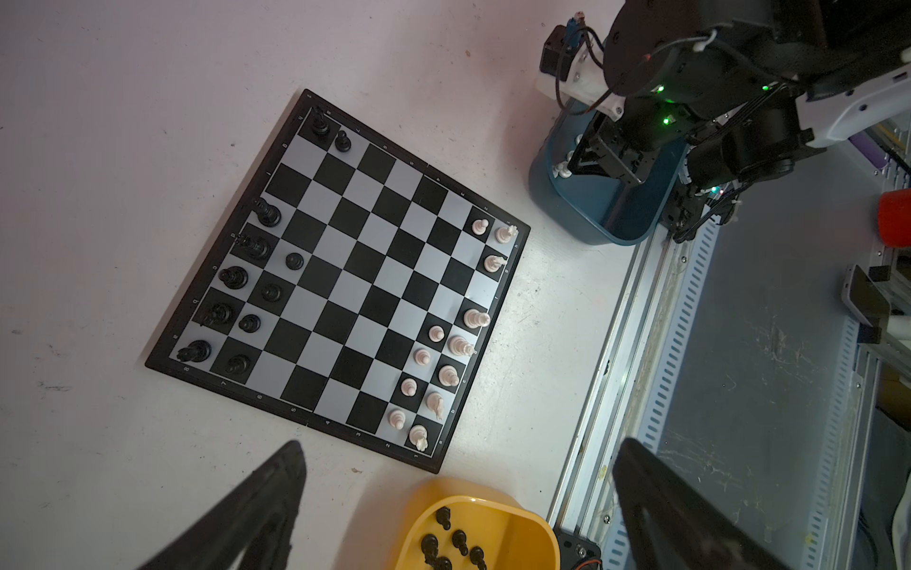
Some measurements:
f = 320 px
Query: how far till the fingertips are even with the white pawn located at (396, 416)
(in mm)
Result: 167 mm ahead.
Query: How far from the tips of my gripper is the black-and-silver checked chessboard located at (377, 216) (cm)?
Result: The fingertips are 28.0 cm from the black-and-silver checked chessboard located at (377, 216).
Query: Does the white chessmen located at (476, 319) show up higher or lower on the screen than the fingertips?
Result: The white chessmen located at (476, 319) is higher in the photo.
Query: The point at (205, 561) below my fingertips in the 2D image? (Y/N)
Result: Y.
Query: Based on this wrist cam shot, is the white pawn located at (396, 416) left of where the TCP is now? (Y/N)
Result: Y
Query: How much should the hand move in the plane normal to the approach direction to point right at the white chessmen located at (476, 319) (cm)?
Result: The sideways and vertical offset from the gripper's axis to the white chessmen located at (476, 319) is 2.3 cm right and 9.4 cm down.
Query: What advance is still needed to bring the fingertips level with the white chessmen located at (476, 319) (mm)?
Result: Close to 215 mm.
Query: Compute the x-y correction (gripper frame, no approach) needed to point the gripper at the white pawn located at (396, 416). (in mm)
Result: The alignment correction needed for the white pawn located at (396, 416) in the tool frame is 58 mm left and 171 mm down.
